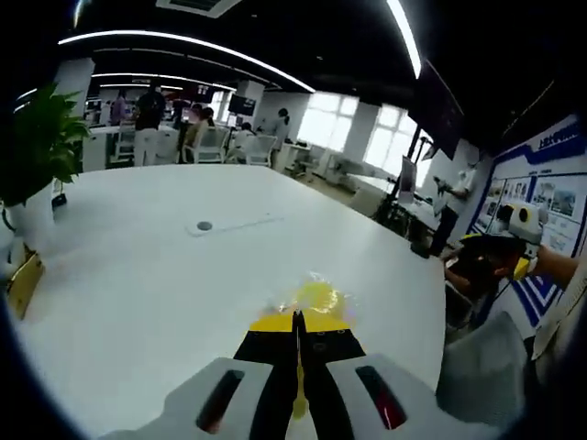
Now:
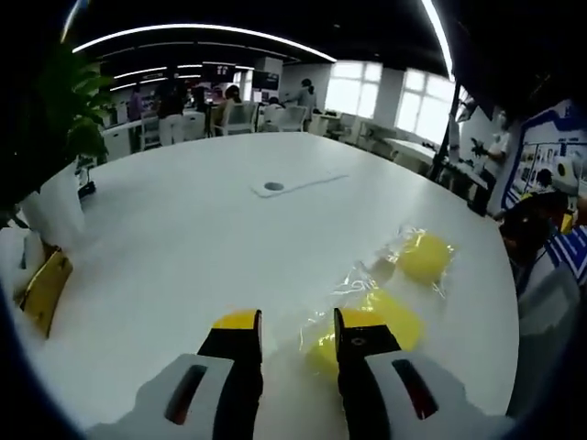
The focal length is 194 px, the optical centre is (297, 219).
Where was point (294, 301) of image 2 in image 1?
[193, 325]
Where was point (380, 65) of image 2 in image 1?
[356, 99]
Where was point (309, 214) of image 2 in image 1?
[228, 255]
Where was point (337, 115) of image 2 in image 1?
[308, 147]
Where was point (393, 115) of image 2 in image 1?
[363, 149]
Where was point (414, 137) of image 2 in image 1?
[380, 173]
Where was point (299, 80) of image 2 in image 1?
[277, 108]
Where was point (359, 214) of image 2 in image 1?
[275, 258]
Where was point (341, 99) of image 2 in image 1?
[314, 130]
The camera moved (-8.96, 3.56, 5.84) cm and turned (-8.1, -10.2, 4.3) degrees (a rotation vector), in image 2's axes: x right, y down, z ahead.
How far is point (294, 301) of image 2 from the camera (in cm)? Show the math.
In image 1: (193, 325)
Lens distortion: too large to triangulate
Estimated depth: about 19.2 cm
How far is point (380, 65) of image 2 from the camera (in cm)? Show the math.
In image 1: (356, 99)
Lens distortion: too large to triangulate
Estimated depth: about 360.9 cm
